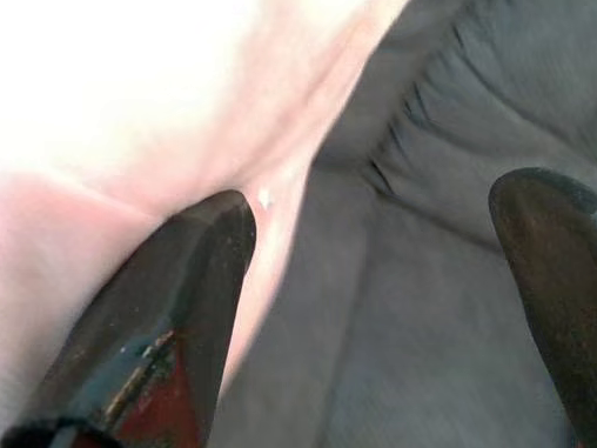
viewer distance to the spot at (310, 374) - 38 cm
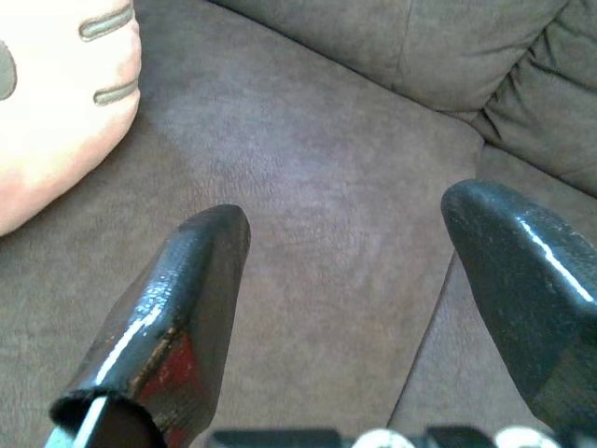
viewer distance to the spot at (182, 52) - 38 cm
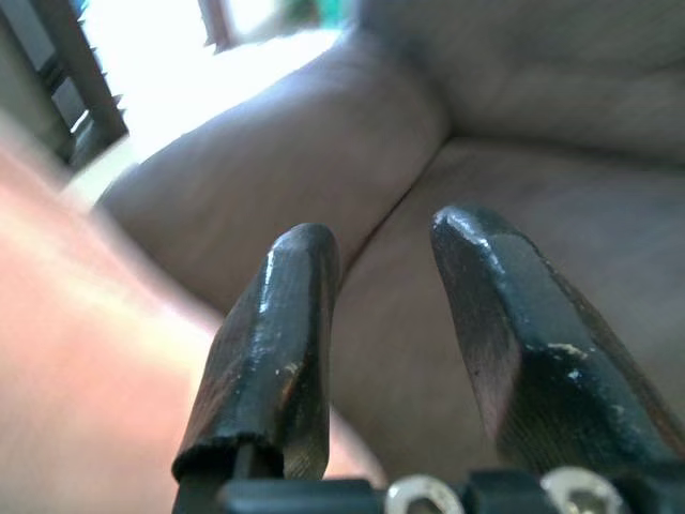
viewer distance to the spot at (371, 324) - 47 cm
